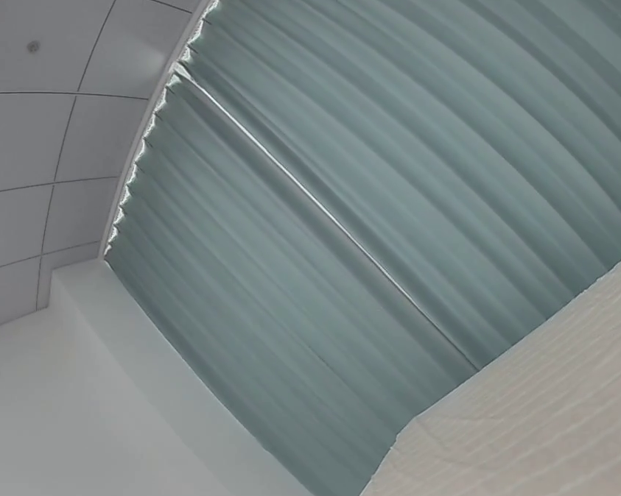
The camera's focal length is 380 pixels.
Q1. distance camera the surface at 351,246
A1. 1999mm

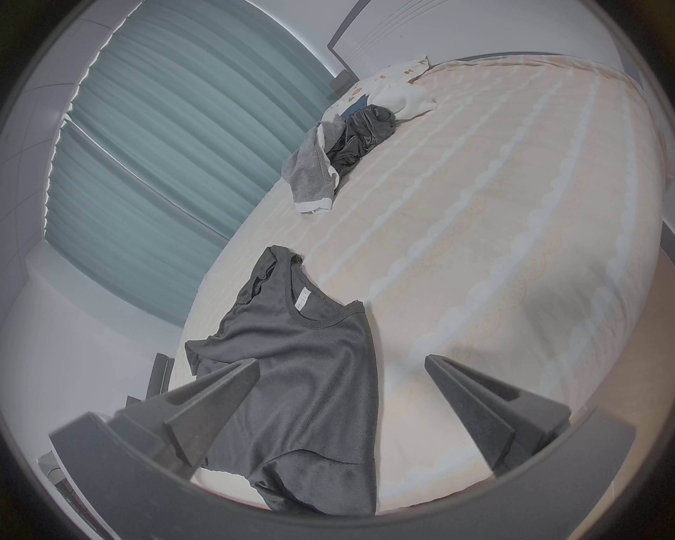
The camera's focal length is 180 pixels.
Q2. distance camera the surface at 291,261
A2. 311mm

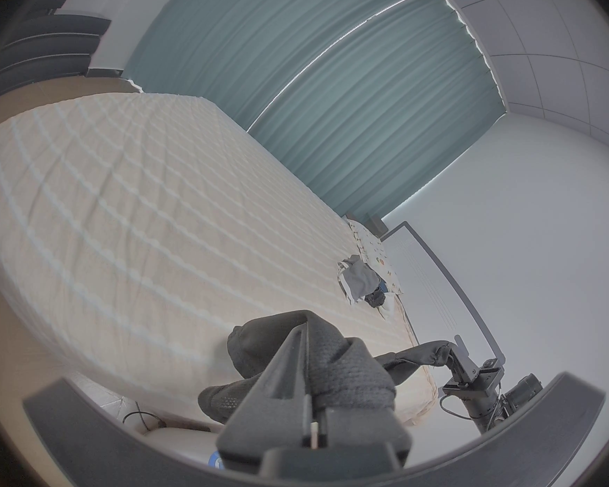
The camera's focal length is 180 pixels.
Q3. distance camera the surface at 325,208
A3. 1441mm

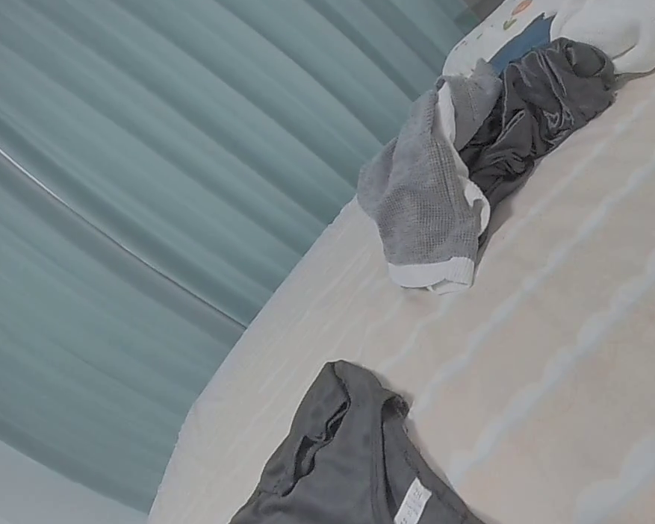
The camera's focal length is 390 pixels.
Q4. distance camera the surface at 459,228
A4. 339mm

